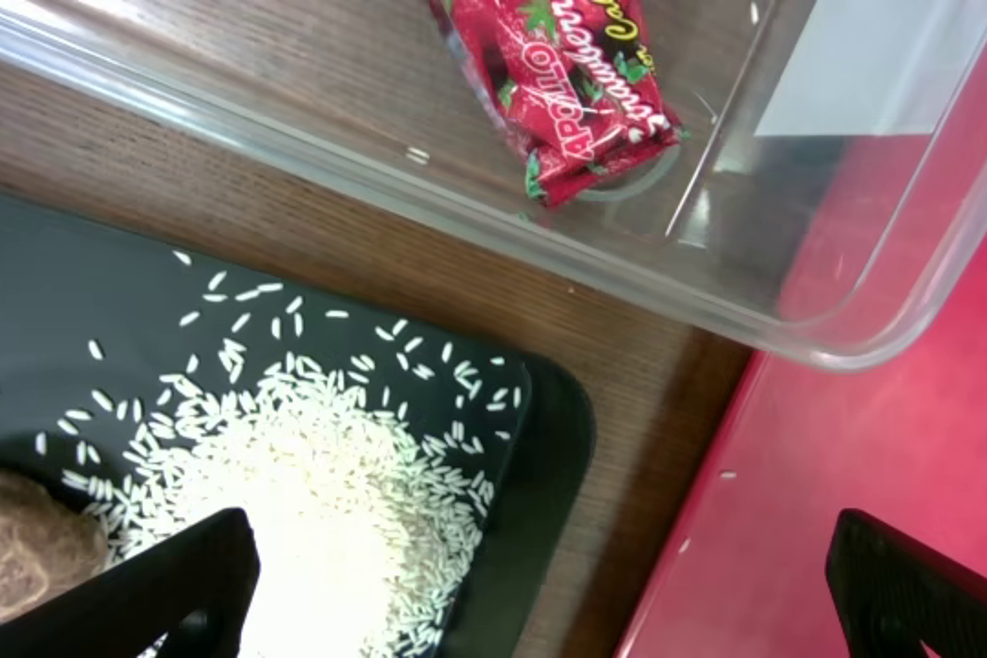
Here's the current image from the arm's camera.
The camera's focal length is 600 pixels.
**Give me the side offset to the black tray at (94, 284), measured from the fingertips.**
5.0 in left

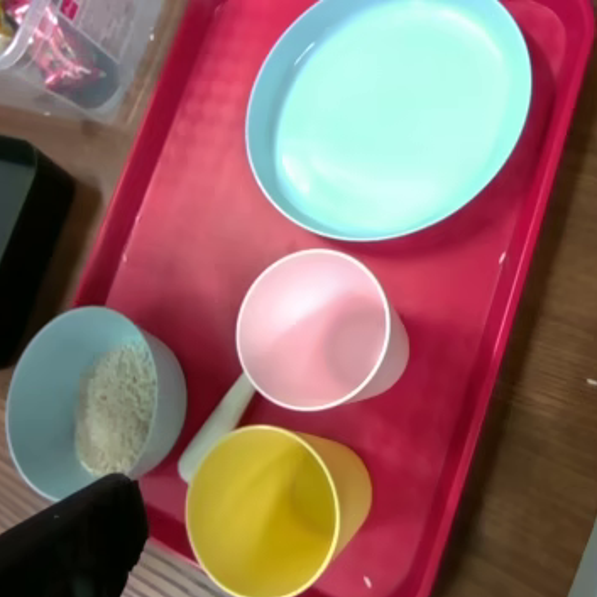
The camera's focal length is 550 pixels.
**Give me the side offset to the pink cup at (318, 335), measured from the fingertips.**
1.0 in left

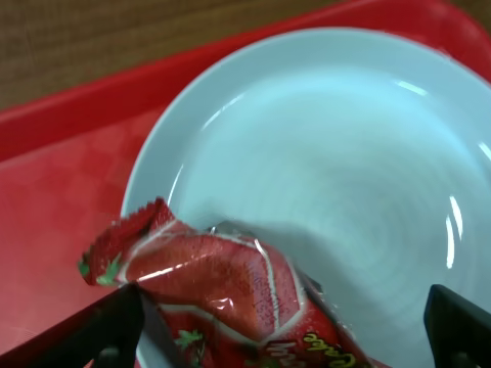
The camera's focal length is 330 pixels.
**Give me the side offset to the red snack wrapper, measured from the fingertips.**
0.4 in left

